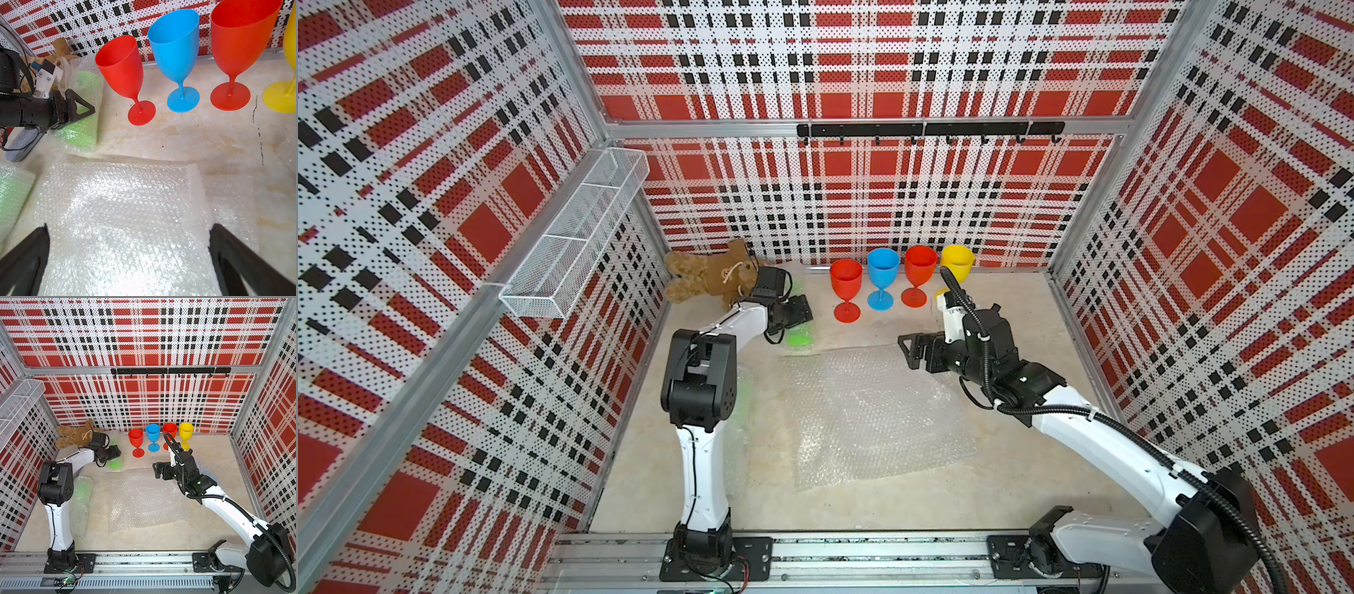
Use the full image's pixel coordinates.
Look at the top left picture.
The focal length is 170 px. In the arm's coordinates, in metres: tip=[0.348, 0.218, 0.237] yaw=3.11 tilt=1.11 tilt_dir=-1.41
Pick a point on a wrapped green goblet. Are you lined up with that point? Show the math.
Wrapped green goblet: at (79, 135)
Where the gripper would land if it went straight down: (176, 260)
Gap right in the image ≈ -0.178 m
Gap up in the image ≈ 0.230 m
Image right, in the arm's axes = (cos(yaw), sin(yaw)) = (cos(3.11), sin(3.11)) = (-1.000, 0.032)
Image up, in the arm's axes = (-sin(yaw), cos(yaw)) = (-0.032, -1.000)
Move = gap right * image right + gap up * image up = -0.178 * (-1.000, 0.032) + 0.230 * (-0.032, -1.000) = (0.171, -0.236) m
Goal = tip + move = (0.348, 0.218) + (0.171, -0.236) = (0.519, -0.018) m
Length of the move = sqrt(0.171^2 + (-0.236)^2) = 0.291 m
Lined up (within 0.02 m)? 0.291 >= 0.02, so no
